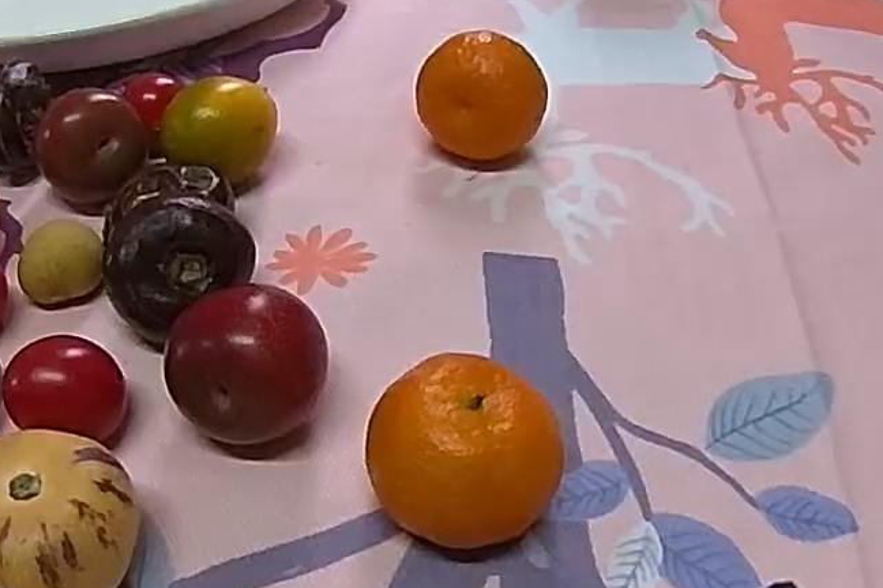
Q1. From this photo, how wide is the bright orange mandarin? I need it in centimetres. Answer in JSON.
A1. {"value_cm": 4.4}

Q2. Could you work out the distance between the pale yellow striped fruit at (42, 507) and the bright orange mandarin at (465, 449)? I need it in centimetres. Answer in JSON.
A2. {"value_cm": 9.0}

Q3. How far is the pale yellow striped fruit from me, looking through this camera? I need it in centimetres. Answer in JSON.
A3. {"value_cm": 16.3}

